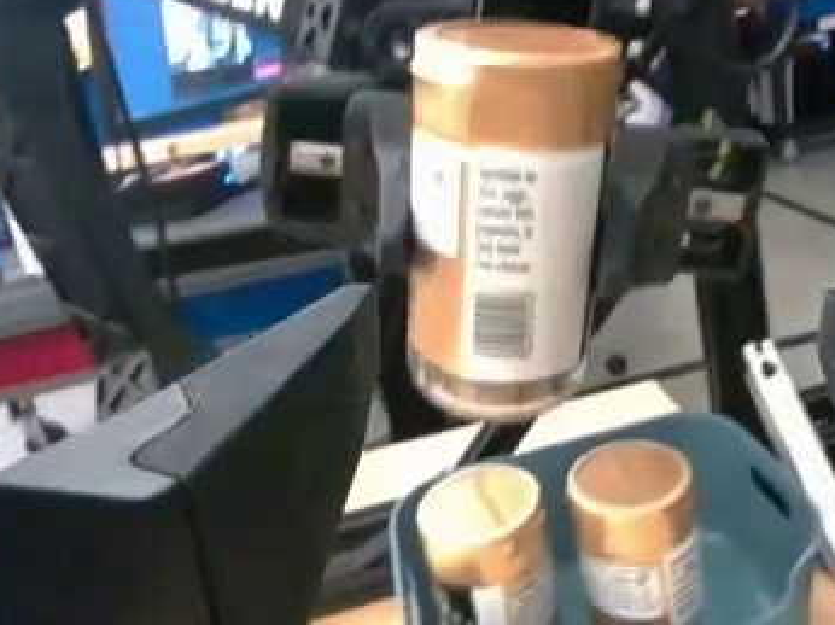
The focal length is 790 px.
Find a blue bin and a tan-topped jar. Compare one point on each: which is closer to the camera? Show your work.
Blue bin: pixel (756, 524), depth ≈ 44.0 cm
Tan-topped jar: pixel (515, 80), depth ≈ 19.8 cm
Compare the depths: 19.8 < 44.0
Closer: tan-topped jar
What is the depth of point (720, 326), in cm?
50.1
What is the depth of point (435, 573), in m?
0.355
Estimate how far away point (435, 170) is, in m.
0.215
